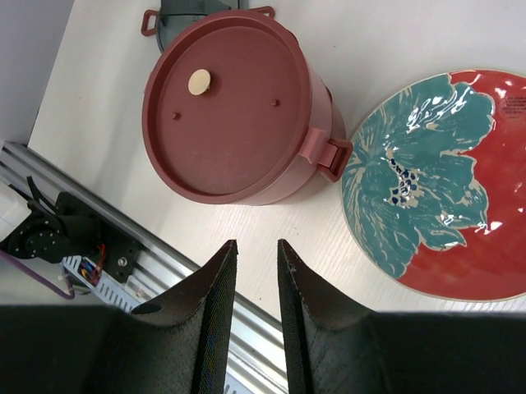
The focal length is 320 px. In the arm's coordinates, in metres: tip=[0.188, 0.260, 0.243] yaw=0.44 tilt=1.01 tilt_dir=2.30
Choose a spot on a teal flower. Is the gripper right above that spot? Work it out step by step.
Teal flower: pixel (412, 190)
Going straight down, the gripper lands at: (341, 232)
Gap right in the picture ≈ 0.073 m
Gap up in the picture ≈ 0.044 m
Picture right, in the arm's axes = (cos(yaw), sin(yaw)) = (cos(0.44), sin(0.44)) = (0.905, 0.426)
Picture up, in the arm's axes = (-sin(yaw), cos(yaw)) = (-0.426, 0.905)
Move = gap right × picture right + gap up × picture up = 0.073 × (0.905, 0.426) + 0.044 × (-0.426, 0.905) = (0.047, 0.071) m
New position = tip + move = (0.188, 0.260) + (0.047, 0.071) = (0.235, 0.331) m
Length of the move = √(0.047² + 0.071²) = 0.085 m
Lined up (within 0.02 m)? 0.085 ≥ 0.02, so no
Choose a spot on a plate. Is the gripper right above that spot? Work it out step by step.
Plate: pixel (433, 180)
Going straight down, the gripper lands at: (341, 232)
Gap right in the picture ≈ 0.093 m
Gap up in the picture ≈ 0.054 m
Picture right, in the arm's axes = (cos(yaw), sin(yaw)) = (cos(0.44), sin(0.44)) = (0.905, 0.426)
Picture up, in the arm's axes = (-sin(yaw), cos(yaw)) = (-0.426, 0.905)
Move = gap right × picture right + gap up × picture up = 0.093 × (0.905, 0.426) + 0.054 × (-0.426, 0.905) = (0.061, 0.088) m
New position = tip + move = (0.188, 0.260) + (0.061, 0.088) = (0.249, 0.348) m
Length of the move = √(0.061² + 0.088²) = 0.107 m
Lined up (within 0.02 m)? 0.107 ≥ 0.02, so no
